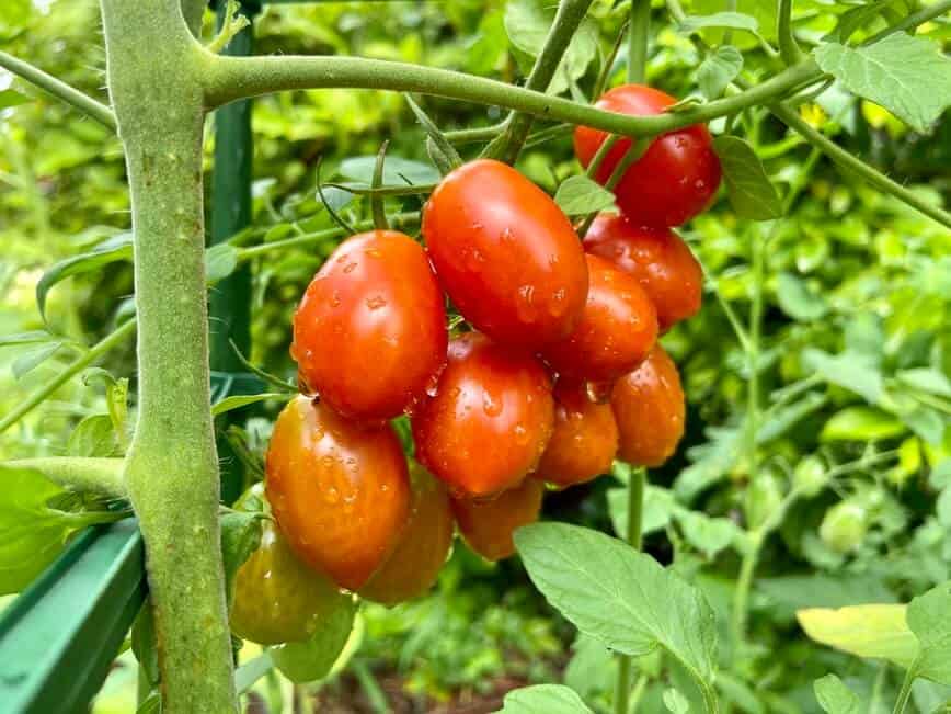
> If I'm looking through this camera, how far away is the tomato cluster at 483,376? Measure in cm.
30.6
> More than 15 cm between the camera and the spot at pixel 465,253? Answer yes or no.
Yes
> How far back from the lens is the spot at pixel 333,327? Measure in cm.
29.6
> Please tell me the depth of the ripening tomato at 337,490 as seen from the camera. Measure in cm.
30.0
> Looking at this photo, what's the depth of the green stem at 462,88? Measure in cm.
28.3
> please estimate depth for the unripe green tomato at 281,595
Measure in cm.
32.2
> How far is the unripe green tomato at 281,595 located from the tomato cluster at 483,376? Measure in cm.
6.9
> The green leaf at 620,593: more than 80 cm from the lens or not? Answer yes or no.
No
